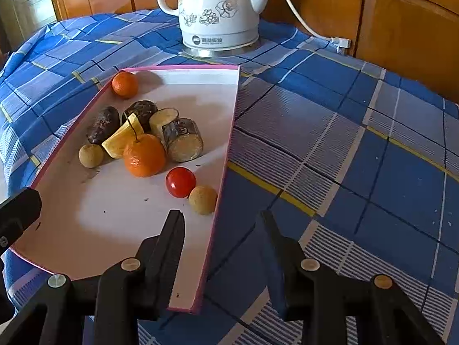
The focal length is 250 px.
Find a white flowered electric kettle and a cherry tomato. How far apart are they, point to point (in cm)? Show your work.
White flowered electric kettle: pixel (219, 5), depth ≈ 35.9 cm
Cherry tomato: pixel (180, 180), depth ≈ 20.8 cm
Difference in the image plane ≈ 26.1 cm
Depth difference = 35.9 - 20.8 = 15.1 cm
Straight-line distance = √(difference in the image plane² + depth difference²) = √(26.1² + 15.1²) = 30.2 cm
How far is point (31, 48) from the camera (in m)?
0.630
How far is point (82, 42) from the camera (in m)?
0.605
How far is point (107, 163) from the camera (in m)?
0.252
